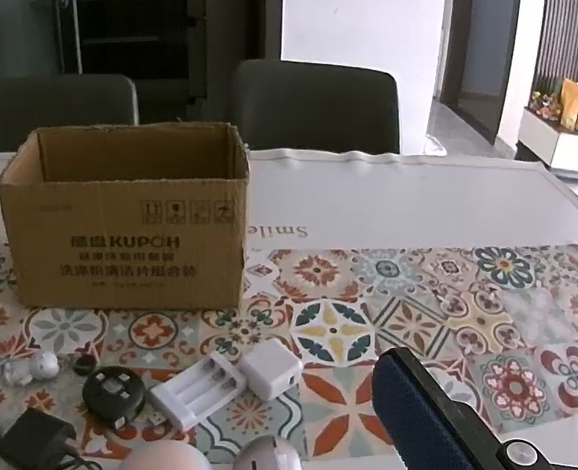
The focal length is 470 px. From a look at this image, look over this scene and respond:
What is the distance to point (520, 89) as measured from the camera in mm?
2706

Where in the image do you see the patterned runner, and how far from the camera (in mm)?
(437, 319), 512 mm

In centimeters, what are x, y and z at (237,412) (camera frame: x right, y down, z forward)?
(-3.9, 15.3, 38.6)

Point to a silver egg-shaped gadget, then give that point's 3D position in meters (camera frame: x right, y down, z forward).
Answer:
(269, 468), at (-0.007, 0.168, 0.314)

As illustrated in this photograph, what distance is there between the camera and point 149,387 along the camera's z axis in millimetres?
395

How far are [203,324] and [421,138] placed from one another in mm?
1559

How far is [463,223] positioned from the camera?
0.69 meters

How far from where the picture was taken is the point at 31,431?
0.30m

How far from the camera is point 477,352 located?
47.5 centimetres

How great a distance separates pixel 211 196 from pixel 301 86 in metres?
0.65

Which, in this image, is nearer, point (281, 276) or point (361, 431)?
point (361, 431)

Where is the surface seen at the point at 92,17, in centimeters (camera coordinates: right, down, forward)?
(-73.6, -86.4, 160.0)

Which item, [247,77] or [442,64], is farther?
[442,64]

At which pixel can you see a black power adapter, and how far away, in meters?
[34,438], 0.298 meters

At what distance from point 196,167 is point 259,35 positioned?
119.9cm

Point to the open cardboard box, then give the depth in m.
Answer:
(127,219), 0.405 m

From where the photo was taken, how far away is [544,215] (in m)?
0.74

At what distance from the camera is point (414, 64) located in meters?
1.64

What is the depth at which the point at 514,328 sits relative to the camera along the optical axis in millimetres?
510

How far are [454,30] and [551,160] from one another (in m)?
1.71

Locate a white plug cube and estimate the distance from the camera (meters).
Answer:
(270, 369), 0.398 meters

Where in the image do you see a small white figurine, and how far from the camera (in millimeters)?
(34, 369), 361 millimeters
